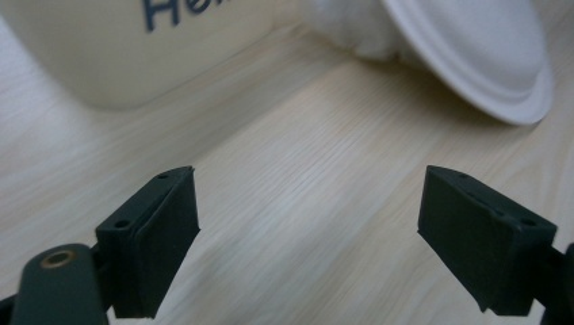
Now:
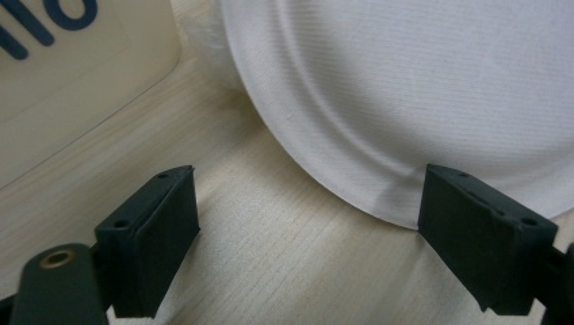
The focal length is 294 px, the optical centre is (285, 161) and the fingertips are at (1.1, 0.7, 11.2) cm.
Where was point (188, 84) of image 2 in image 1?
[284, 40]
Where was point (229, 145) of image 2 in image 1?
[309, 77]
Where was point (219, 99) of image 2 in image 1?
[307, 49]
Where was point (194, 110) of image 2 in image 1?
[286, 56]
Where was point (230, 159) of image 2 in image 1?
[306, 89]
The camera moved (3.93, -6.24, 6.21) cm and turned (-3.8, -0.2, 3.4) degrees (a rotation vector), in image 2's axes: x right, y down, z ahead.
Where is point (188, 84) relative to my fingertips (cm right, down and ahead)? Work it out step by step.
Same point in image 1: (284, 40)
Lens distortion: small
Without the rotation = (284, 40) rotated by (3.8, 0.2, -3.4) degrees = (277, 17)
Disparity in x = 277 − 188 = 89 px
Pixels from centre = 277 − 285 = -8 px
Depth = (focal length × move right − pixels from centre × move ahead) ÷ disparity = (294 × 3.93 − (-8) × 6.21) ÷ 89 = (1155.42 − (-49.68)) ÷ 89 = 1205.1 ÷ 89 = 13.5 cm
Right of the camera = (x − centre x) × depth ÷ focal length = (188 − 285) × 13.5 ÷ 294 = -4.5 cm
Down from the camera = (y − centre y) × depth ÷ focal length = (84 − 161) × 13.5 ÷ 294 = -3.5 cm
Offset = (right, down, depth) − fingertips = (-4.5, -3.5, 13.5) − (1.1, 0.7, 11.2) = (-5.6, -4.2, 2.3) cm
Between the fingers? no
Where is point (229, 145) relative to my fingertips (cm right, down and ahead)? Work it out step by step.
Same point in image 1: (309, 77)
Lens distortion: small
Without the rotation = (309, 77) rotated by (3.8, 0.2, -3.4) degrees = (305, 54)
Disparity in y = 54 − 145 = -91 px
Pixels from centre = 54 − 161 = -107 px
Depth = (focal length × move down − pixels from centre × move ahead) ÷ disparity = (294 × (-6.24) − (-107) × 6.21) ÷ (-91) = (-1834.56 − (-664.47)) ÷ (-91) = -1170.09 ÷ (-91) = 12.9 cm
Right of the camera = (x − centre x) × depth ÷ focal length = (229 − 285) × 12.9 ÷ 294 = -2.5 cm
Down from the camera = (y − centre y) × depth ÷ focal length = (145 − 161) × 12.9 ÷ 294 = -0.7 cm
Offset = (right, down, depth) − fingertips = (-2.5, -0.7, 12.9) − (1.1, 0.7, 11.2) = (-3.6, -1.4, 1.7) cm
Between the fingers? no
